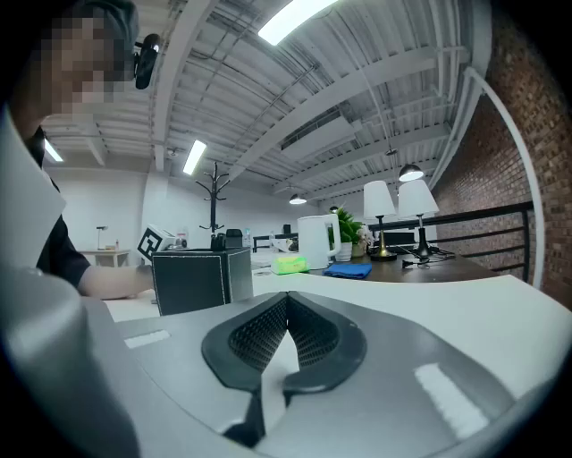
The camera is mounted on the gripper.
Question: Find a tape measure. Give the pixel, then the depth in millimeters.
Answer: I can't tell, because I don't see any tape measure.

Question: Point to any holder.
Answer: x=198, y=278

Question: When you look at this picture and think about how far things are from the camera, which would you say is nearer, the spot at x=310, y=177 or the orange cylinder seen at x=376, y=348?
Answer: There isn't an orange cylinder in this view.

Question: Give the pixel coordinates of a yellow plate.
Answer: I don't see a yellow plate.

